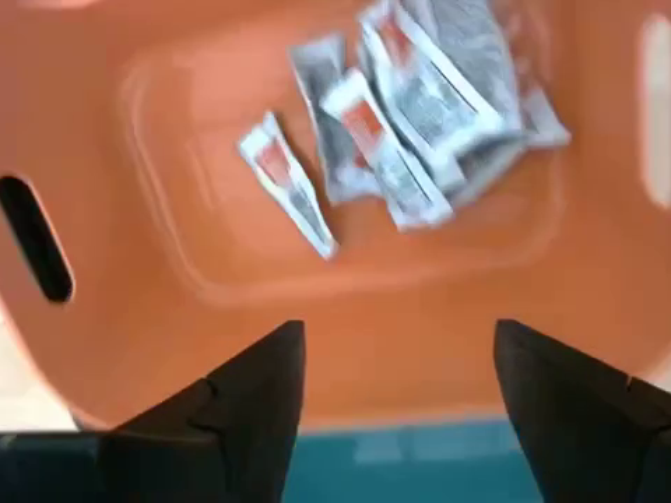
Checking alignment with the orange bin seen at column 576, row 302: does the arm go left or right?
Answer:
right
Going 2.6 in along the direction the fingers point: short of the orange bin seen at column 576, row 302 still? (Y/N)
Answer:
N
